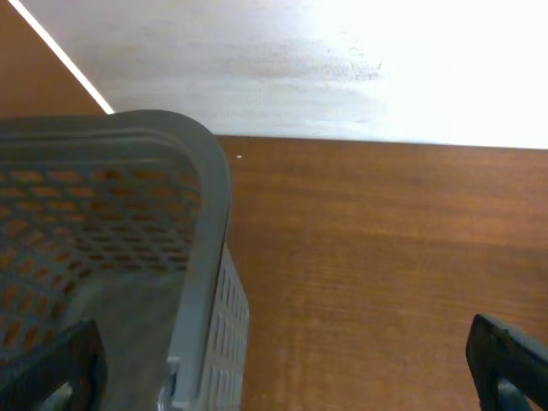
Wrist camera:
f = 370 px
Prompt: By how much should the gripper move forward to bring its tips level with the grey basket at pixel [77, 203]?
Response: About 24.5 cm

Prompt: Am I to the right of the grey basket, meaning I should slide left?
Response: Yes

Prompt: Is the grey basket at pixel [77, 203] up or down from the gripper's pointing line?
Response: Down

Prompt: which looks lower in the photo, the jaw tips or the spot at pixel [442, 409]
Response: The spot at pixel [442, 409]

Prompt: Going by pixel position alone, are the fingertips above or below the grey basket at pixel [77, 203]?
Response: Below

